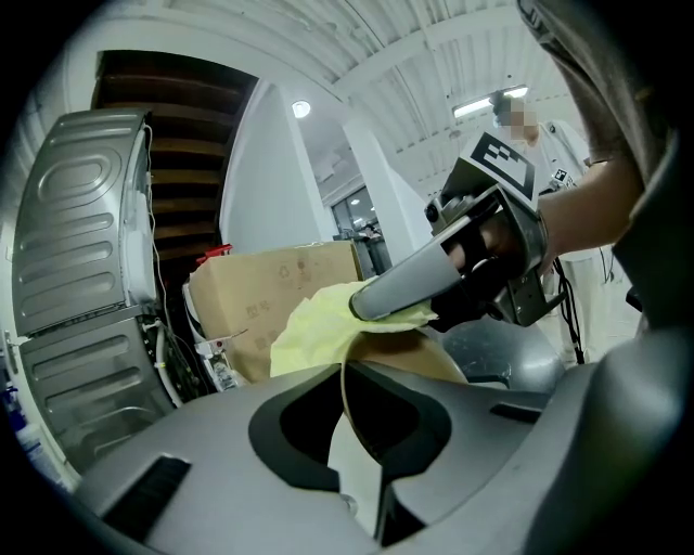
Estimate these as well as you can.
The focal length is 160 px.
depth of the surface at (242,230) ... 136.4 cm
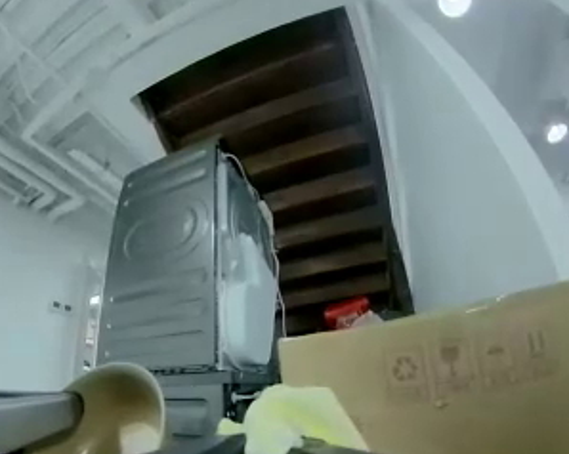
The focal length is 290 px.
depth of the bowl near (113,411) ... 16.2 cm
